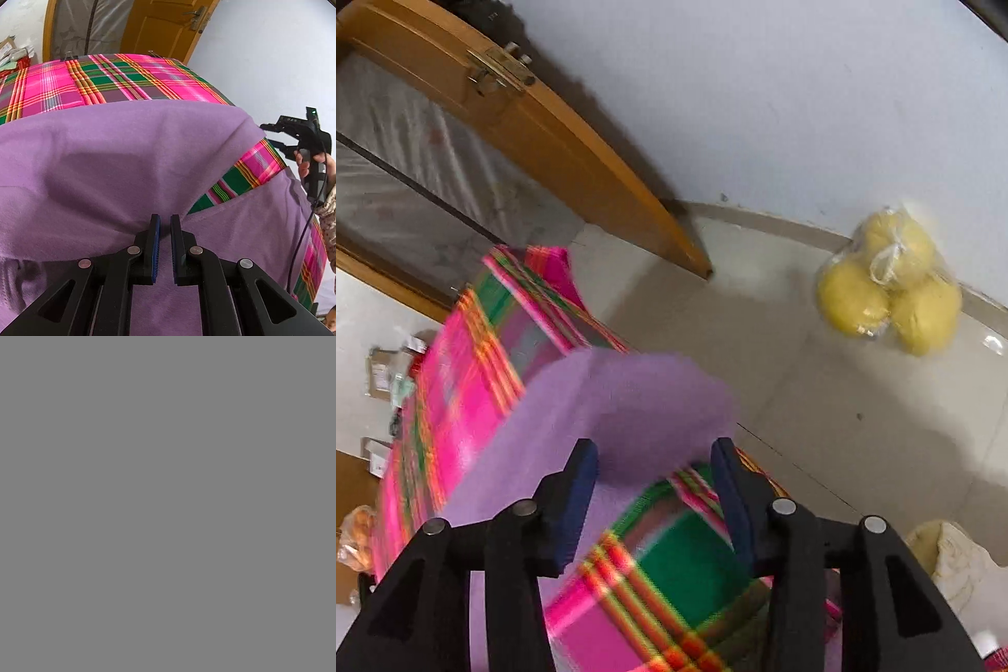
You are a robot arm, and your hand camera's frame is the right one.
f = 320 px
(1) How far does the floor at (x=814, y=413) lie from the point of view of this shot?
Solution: 71.1 centimetres
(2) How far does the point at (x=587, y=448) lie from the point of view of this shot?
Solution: 10.2 centimetres
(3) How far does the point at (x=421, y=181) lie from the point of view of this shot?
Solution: 105.8 centimetres
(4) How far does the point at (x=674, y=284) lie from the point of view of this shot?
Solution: 115.5 centimetres
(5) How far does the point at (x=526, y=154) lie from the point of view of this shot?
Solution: 101.7 centimetres
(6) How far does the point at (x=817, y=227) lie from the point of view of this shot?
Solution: 82.1 centimetres
